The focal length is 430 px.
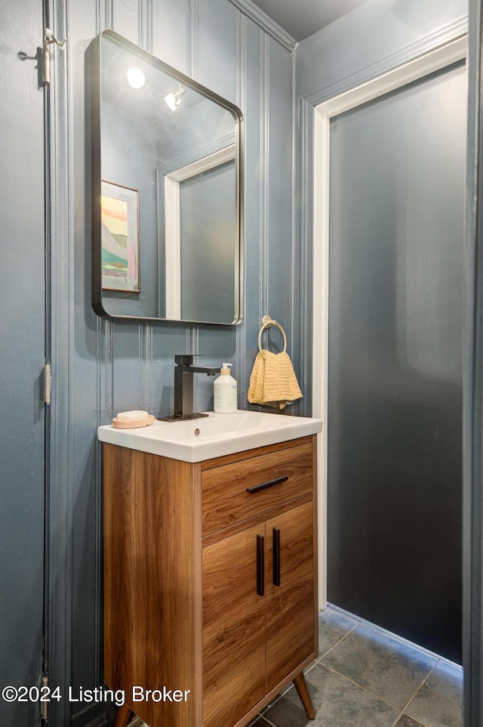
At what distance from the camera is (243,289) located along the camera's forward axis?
172cm

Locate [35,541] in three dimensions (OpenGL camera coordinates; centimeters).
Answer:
(-55, -48, -116)

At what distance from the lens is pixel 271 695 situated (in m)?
1.22

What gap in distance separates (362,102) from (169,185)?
3.16 ft

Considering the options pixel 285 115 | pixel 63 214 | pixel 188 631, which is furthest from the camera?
pixel 285 115

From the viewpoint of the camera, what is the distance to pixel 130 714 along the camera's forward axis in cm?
134

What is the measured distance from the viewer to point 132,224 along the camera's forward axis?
136 centimetres

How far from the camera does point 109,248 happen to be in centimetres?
129

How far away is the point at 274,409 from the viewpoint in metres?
1.90

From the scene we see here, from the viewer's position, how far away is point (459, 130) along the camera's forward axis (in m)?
1.55

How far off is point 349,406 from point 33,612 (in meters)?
1.35

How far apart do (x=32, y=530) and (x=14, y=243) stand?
2.47 feet

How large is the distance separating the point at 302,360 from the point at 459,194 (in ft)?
2.89

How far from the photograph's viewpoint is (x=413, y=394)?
168 cm

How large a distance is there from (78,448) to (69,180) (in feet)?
2.49

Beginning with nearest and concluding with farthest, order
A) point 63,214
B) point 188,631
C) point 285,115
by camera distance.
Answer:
point 188,631, point 63,214, point 285,115

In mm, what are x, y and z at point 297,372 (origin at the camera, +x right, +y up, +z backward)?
(256, -43, -1965)

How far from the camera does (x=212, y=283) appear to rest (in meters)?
1.62

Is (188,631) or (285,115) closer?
(188,631)

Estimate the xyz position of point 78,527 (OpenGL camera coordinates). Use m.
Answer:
(-0.47, -0.47, -1.24)

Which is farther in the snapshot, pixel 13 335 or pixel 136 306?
pixel 136 306

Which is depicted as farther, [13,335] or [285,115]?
[285,115]

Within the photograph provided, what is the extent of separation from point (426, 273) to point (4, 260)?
141 cm
